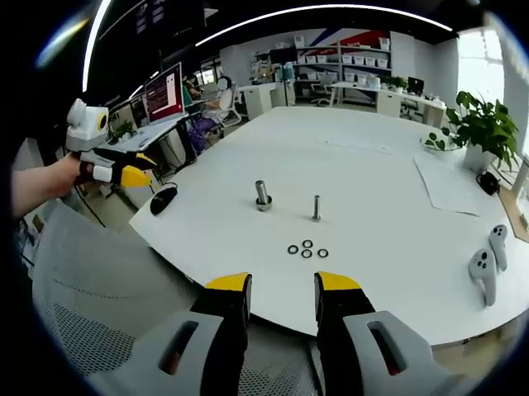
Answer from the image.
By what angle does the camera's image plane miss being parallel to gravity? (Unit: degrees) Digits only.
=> 40
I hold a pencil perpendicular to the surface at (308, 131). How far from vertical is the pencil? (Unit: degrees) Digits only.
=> 0
